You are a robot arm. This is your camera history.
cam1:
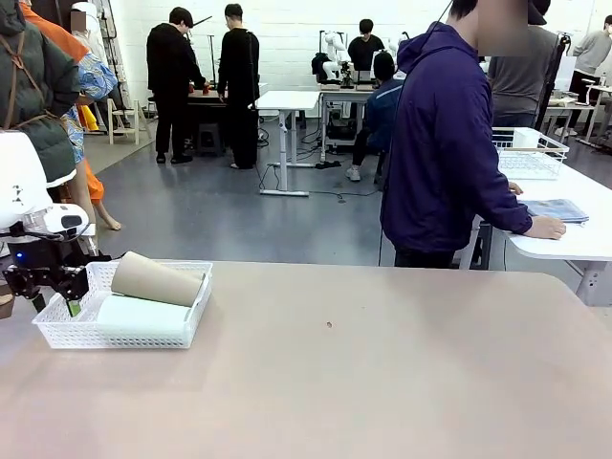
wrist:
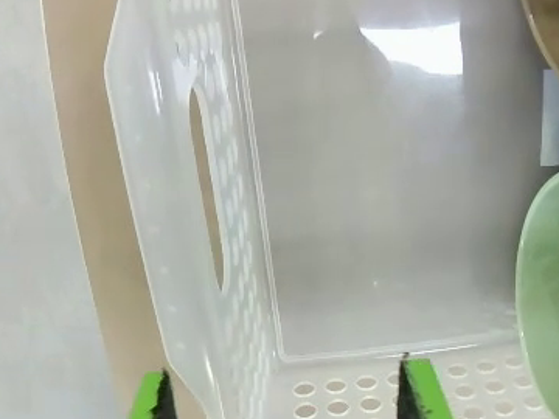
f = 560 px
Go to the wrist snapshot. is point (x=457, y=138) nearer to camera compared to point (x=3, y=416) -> Yes.
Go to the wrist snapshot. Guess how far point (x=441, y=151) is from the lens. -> Approx. 18.7 cm.
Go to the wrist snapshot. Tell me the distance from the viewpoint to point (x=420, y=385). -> Approx. 12.3 cm.
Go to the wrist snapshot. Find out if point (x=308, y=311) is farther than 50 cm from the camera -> No.
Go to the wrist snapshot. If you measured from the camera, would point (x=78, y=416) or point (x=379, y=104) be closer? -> Point (x=379, y=104).
